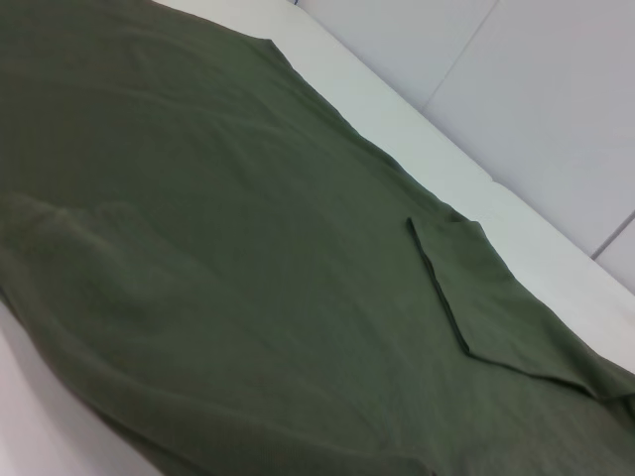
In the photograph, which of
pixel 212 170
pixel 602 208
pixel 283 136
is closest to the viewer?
pixel 212 170

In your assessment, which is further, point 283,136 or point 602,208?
point 602,208

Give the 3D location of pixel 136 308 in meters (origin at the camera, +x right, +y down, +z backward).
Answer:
(-0.079, 0.030, -0.275)

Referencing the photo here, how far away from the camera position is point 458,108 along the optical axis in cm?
103.8

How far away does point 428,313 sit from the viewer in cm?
43.7

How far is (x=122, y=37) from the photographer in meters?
0.554

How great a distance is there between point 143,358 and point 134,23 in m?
0.449

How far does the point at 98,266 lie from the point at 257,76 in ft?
1.486

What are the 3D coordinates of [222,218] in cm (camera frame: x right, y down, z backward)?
(-5.6, -1.5, -38.7)

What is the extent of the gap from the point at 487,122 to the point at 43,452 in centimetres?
92.6

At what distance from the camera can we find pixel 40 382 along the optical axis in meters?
0.225

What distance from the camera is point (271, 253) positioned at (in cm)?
38.5

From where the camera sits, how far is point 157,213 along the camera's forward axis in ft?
1.148

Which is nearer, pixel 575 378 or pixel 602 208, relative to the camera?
pixel 575 378

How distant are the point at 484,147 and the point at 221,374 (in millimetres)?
832

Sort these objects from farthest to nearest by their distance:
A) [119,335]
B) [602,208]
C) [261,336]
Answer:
[602,208]
[261,336]
[119,335]

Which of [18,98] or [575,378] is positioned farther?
[575,378]

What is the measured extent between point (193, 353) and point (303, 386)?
5.8cm

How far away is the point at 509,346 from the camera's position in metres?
0.462

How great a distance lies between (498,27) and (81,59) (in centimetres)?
74.1

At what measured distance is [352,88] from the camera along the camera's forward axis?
36.34 inches

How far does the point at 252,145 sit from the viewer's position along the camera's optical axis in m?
0.515

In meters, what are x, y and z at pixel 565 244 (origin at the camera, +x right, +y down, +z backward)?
(0.363, 0.003, -0.869)
